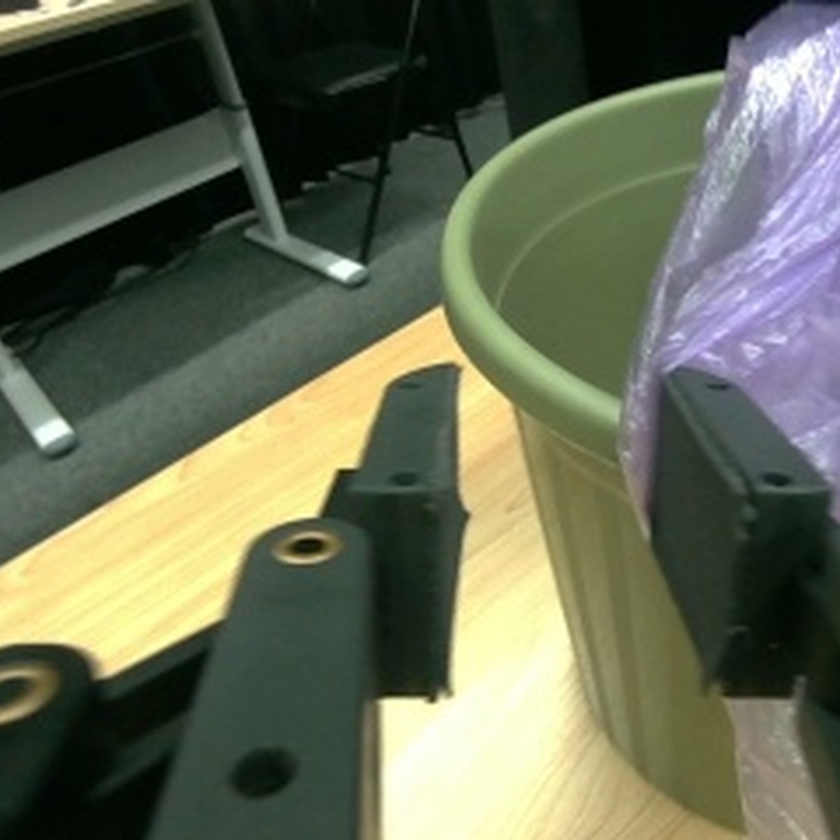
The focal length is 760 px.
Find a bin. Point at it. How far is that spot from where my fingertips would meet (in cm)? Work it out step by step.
Where the fingertips would meet: at (561, 470), depth ≈ 11.4 cm
Bin: at (561, 222), depth ≈ 26.9 cm
Ahead = object depth − fingertip depth = 26.9 − 11.4 = 15.5 cm
Right of the fingertips ≈ 1.3 cm
Down from the fingertips ≈ -7.8 cm
Distance = √(ahead² + right² + down²) = √(15.5² + 1.3² + (-7.8)²) = 17.4 cm
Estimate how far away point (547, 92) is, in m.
1.468
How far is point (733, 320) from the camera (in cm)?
11.7
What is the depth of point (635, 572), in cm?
19.4
